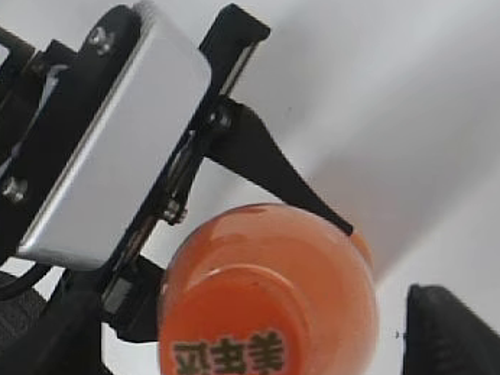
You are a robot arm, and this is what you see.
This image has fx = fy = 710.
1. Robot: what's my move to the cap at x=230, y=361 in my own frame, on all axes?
The fingertips need to go 0.5 cm to the left, 1.1 cm down and 1.0 cm forward.
